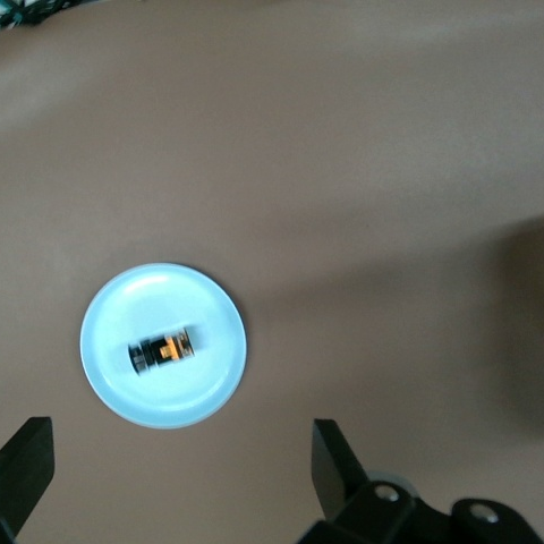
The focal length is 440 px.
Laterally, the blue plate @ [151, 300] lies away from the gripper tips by 2 in to the left.
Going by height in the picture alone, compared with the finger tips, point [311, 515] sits lower.
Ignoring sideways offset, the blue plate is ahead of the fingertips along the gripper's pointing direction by 13 in.
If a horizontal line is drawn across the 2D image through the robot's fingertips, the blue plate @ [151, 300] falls above it.
